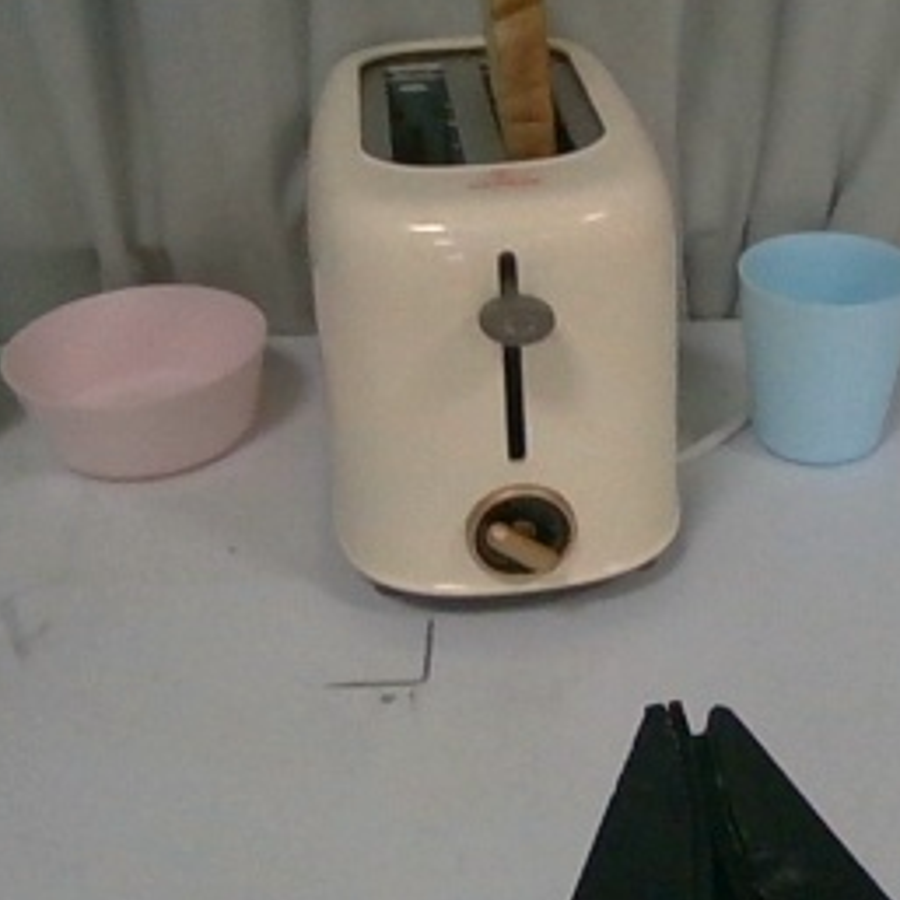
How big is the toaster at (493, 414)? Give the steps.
Real size: about 19.7 cm
Opposite edges: (493, 99), (493, 597)
Size in pixels = 597 - 99 = 498 px
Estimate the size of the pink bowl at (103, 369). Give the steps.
Real size: about 11.4 cm
Opposite edges: (8, 381), (257, 381)
Size in pixels = 257 - 8 = 249 px
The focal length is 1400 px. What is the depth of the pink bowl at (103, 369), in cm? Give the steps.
Depth = focal length * real size / size in pixels = 1400 * 11.4 / 249 = 64.1 cm
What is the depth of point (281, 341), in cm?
72.3
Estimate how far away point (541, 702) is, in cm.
48.7
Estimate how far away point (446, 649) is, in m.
0.51
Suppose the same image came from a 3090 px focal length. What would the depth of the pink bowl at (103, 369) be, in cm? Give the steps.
Depth = focal length * real size / size in pixels = 3090 * 11.4 / 249 = 141.5 cm
